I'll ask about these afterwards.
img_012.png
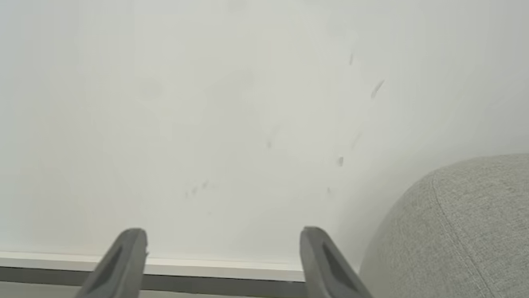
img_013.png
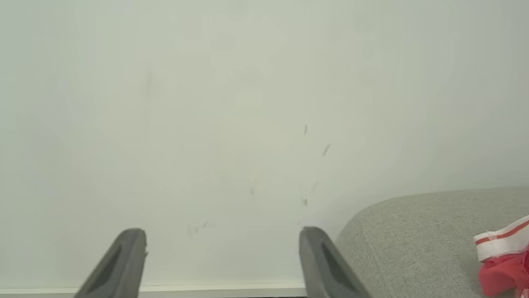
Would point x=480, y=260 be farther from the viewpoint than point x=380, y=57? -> No.
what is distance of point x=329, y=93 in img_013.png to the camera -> 603 mm.
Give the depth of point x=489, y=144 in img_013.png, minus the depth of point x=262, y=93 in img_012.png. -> 148 mm.
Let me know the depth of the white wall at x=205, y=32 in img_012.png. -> 455 mm.
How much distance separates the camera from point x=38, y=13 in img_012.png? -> 459 mm.
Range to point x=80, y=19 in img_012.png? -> 459 mm.
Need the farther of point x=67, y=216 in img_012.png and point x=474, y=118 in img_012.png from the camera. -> Point x=67, y=216 in img_012.png.
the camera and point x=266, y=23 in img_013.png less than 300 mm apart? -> No.
